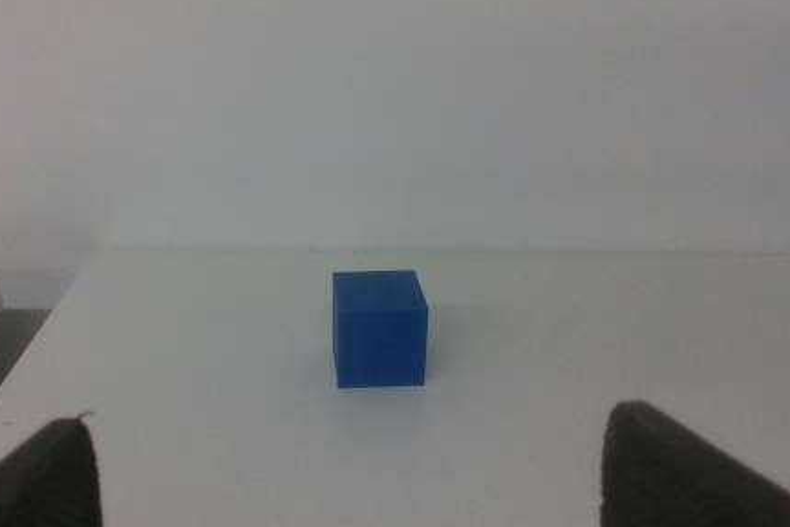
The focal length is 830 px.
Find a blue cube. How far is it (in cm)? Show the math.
Location: (379, 301)
Endpoints: (380, 271), (380, 385)
Size in the image = 385 - 271 = 114 px
Physical size ≈ 6.5 cm
Distance = focal length × physical size / size in the image = 830 × 6.5 / 114 = 47.3 cm
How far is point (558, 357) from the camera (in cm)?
49.7
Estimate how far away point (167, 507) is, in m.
0.382
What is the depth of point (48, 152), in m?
0.609
